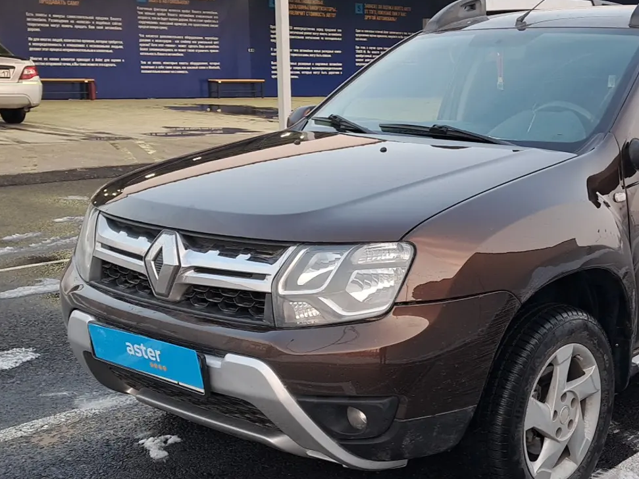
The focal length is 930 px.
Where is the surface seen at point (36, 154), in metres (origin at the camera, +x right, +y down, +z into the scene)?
(-3.86, -1.16, 13.71)

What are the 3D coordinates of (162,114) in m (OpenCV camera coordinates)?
(-3.64, -2.94, 23.00)

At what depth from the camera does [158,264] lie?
3.01m

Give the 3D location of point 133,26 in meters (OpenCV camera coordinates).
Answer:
(-5.50, -6.41, 29.68)

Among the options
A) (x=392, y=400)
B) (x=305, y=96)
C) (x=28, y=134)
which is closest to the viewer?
(x=392, y=400)

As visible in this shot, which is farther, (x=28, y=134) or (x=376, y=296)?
(x=28, y=134)

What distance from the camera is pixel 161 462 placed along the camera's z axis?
3627 mm

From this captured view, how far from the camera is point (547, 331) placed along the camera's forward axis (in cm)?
286

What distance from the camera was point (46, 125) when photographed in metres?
18.9

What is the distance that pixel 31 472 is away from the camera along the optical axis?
359 centimetres

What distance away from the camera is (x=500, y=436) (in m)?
2.81

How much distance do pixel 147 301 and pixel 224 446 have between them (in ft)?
3.16

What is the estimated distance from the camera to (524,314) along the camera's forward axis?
2926 millimetres

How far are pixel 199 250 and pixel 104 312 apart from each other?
1.50ft

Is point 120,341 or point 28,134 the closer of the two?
point 120,341

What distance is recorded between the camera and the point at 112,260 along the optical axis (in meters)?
3.21

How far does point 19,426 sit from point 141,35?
27.1 m

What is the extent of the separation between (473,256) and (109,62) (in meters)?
27.7

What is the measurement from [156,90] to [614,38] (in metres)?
27.6

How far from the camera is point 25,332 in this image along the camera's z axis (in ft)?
17.8

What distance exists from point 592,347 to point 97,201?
1828 millimetres

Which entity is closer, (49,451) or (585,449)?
(585,449)

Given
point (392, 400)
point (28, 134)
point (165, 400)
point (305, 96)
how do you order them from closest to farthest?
point (392, 400), point (165, 400), point (28, 134), point (305, 96)
